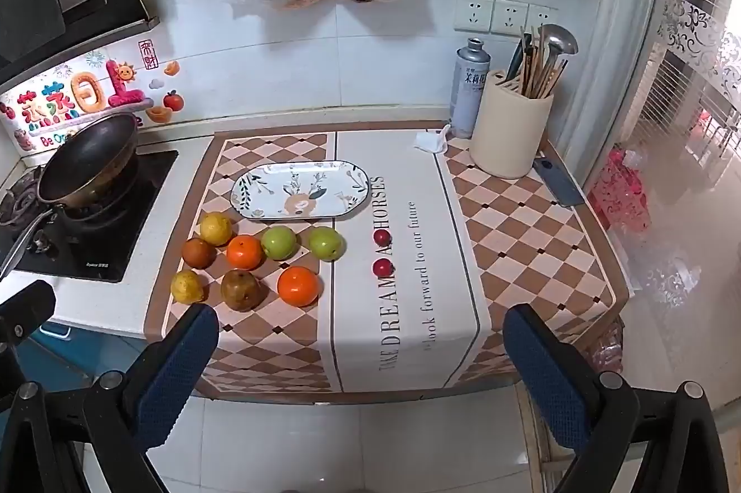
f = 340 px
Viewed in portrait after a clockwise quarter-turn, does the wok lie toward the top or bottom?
top

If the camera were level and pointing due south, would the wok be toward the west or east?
east

